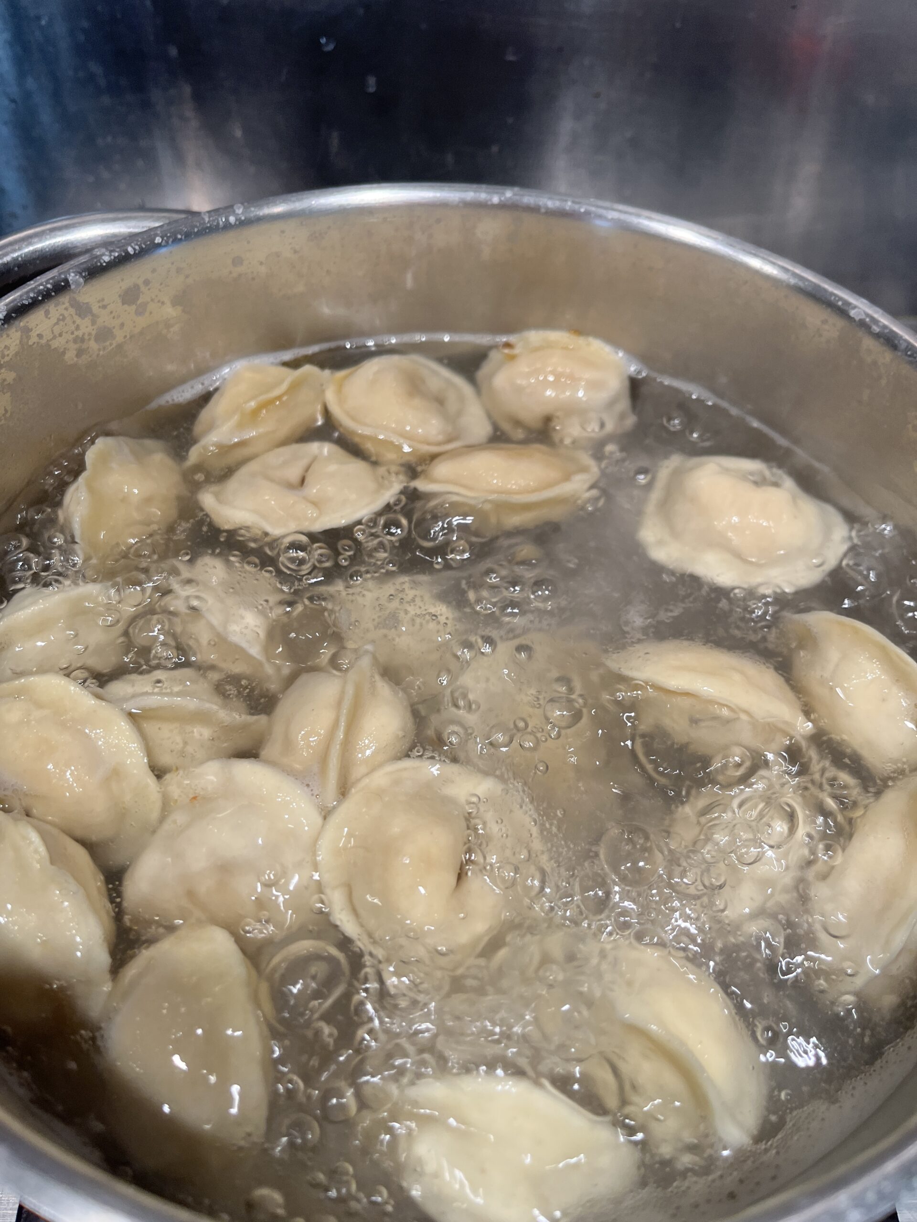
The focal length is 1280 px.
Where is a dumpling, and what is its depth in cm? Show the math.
Pixel: (185, 1052)
Edges: (180, 1174), (190, 925)
Apparent size = √((190 - 180)² + (1174 - 925)²) = 249 px
Physical size ≈ 4.3 cm
Depth = focal length · physical size / apparent size = 1280 · 4.3 / 249 = 22.1 cm
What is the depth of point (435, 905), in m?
0.24
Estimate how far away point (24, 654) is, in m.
0.27
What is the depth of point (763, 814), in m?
0.25
